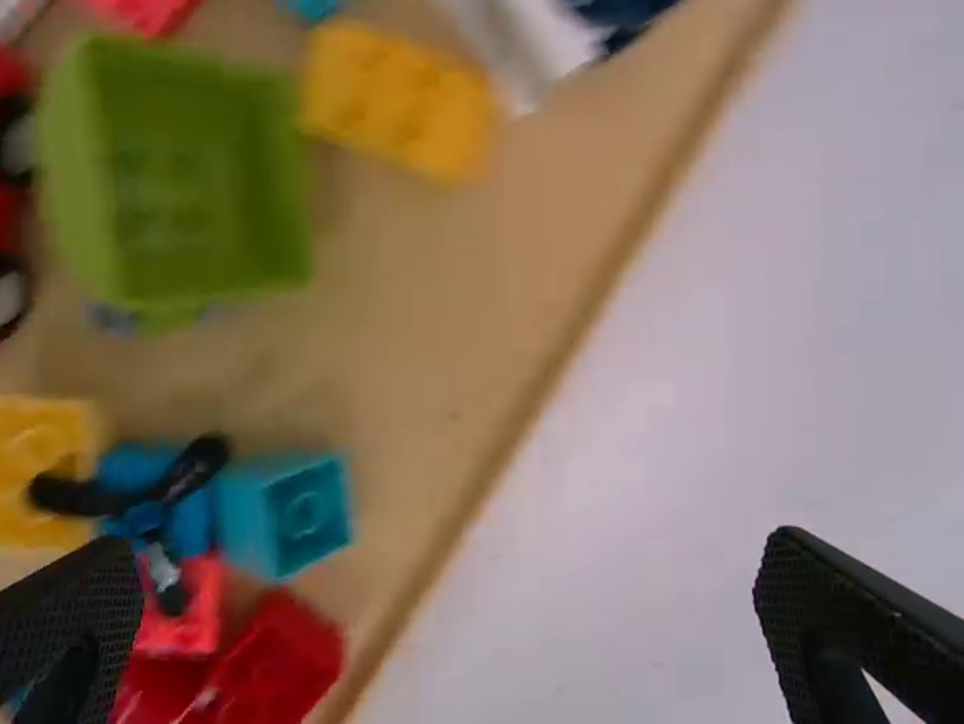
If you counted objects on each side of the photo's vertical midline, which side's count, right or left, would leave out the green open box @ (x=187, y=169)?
Right.
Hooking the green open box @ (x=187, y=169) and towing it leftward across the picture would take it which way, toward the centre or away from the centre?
Away from the centre.
